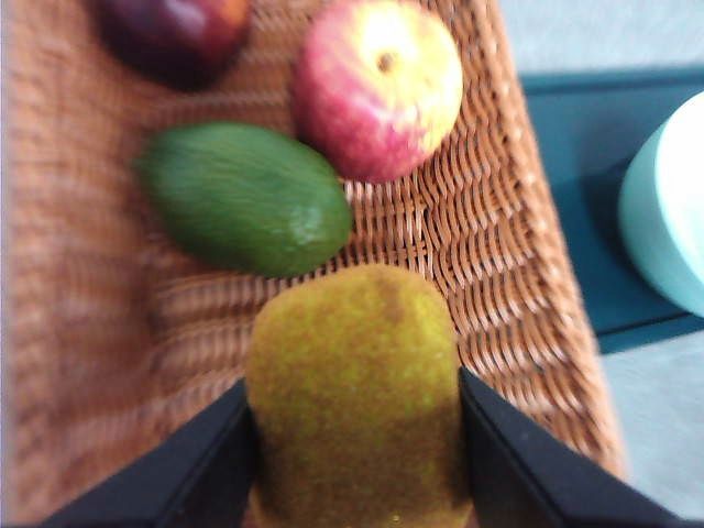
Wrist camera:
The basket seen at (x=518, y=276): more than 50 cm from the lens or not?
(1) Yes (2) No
2
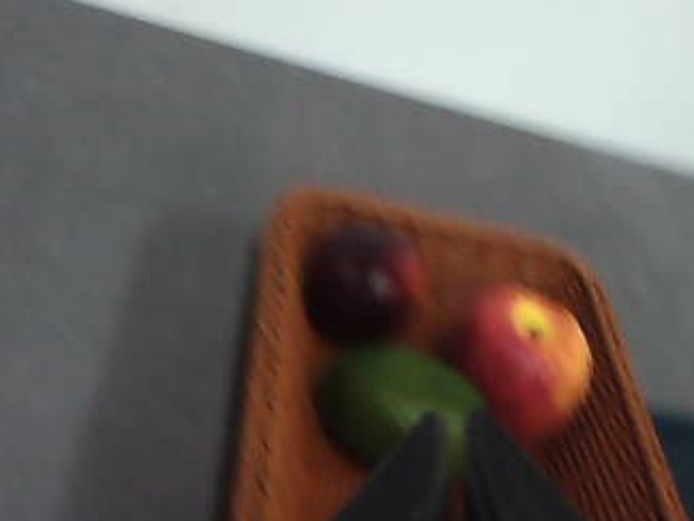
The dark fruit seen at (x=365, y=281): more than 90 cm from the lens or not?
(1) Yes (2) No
2
